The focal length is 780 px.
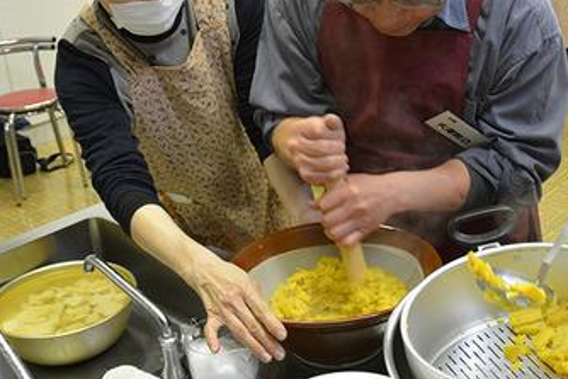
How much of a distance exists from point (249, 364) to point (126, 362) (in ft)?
1.06

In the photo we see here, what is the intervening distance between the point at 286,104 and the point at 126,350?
58 centimetres

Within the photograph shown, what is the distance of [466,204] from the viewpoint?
143 cm

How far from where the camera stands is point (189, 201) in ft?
6.32

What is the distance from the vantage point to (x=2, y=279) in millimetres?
1733

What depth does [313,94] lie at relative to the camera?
157 centimetres

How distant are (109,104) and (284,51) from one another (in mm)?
420

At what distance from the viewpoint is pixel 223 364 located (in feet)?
4.08

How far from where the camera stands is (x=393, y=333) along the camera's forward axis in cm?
116

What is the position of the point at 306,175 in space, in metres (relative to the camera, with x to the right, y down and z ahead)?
(0.04, -0.02, 1.39)

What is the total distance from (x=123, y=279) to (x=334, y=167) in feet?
1.43

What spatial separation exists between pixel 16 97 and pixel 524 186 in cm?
393

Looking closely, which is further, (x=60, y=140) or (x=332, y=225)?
(x=60, y=140)

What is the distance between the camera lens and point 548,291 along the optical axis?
47.9 inches

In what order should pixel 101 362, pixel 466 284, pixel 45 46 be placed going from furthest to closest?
pixel 45 46 > pixel 101 362 > pixel 466 284

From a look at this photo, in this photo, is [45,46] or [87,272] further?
[45,46]

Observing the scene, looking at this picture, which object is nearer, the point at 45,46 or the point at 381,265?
the point at 381,265

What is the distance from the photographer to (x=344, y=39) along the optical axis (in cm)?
149

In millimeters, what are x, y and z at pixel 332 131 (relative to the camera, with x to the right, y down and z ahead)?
(86, -101, 1368)

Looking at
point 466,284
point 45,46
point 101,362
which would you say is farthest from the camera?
point 45,46

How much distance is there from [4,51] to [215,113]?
3.28 metres

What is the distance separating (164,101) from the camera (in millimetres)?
1759

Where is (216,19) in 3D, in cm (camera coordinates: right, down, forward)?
(-15, -37, 174)
